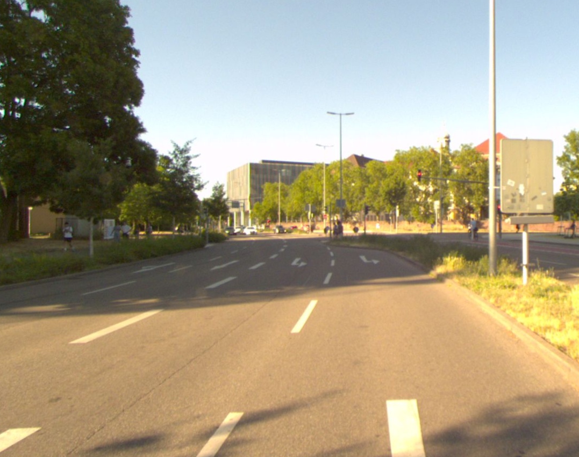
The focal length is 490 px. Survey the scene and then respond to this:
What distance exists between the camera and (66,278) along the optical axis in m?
18.7

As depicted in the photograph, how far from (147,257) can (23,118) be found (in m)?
18.0

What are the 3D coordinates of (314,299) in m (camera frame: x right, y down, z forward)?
(0.67, 1.60, 11.02)

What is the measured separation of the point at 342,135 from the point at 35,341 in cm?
4088

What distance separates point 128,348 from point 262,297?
182 inches

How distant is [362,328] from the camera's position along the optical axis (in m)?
7.69

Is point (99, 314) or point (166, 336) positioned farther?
point (99, 314)

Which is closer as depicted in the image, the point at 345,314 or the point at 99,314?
the point at 345,314

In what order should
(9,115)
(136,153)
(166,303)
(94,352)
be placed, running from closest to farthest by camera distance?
(94,352), (166,303), (9,115), (136,153)

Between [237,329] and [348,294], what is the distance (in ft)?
12.8

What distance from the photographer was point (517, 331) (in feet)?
20.5

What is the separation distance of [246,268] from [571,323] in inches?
588

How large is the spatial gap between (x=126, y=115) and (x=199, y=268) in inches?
601

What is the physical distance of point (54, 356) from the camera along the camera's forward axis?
294 inches

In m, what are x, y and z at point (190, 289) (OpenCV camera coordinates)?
(-2.55, 1.71, 14.44)

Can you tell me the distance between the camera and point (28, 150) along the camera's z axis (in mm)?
28475

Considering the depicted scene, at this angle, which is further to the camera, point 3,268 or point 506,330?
point 3,268

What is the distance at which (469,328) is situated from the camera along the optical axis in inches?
280

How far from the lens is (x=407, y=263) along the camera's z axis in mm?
18952

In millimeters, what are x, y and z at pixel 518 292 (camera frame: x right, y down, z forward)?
(4907, 1390, 9671)

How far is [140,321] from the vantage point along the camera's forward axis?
983 centimetres

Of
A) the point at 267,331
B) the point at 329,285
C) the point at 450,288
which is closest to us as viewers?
the point at 267,331

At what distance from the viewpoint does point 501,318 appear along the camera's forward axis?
7.11m
